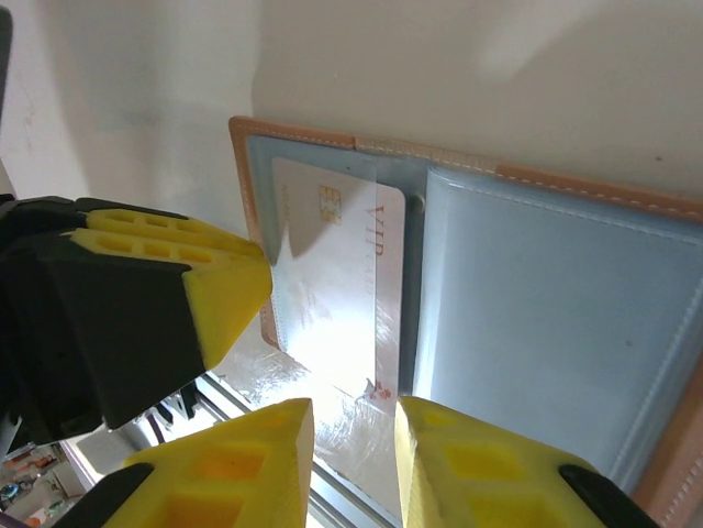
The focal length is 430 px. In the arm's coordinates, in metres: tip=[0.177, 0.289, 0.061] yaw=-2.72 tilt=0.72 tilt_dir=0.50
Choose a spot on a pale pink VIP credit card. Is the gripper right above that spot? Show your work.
Pale pink VIP credit card: at (337, 266)
Where the gripper would land: (449, 333)
Error right in the image ≈ -0.043 m
Error up in the image ≈ 0.004 m
Image right, in the arm's axes = (cos(yaw), sin(yaw)) = (cos(-2.72), sin(-2.72)) = (-0.912, -0.409)
Image up, in the arm's axes = (-sin(yaw), cos(yaw)) = (0.409, -0.912)
Move = error right × image right + error up × image up = -0.043 × (-0.912, -0.409) + 0.004 × (0.409, -0.912) = (0.041, 0.014) m
Goal = tip + move = (0.177, 0.289) + (0.041, 0.014) = (0.218, 0.303) m
Distance to move = √(0.041² + 0.014²) = 0.043 m
Lined up (within 0.02 m)? 0.043 ≥ 0.02, so no
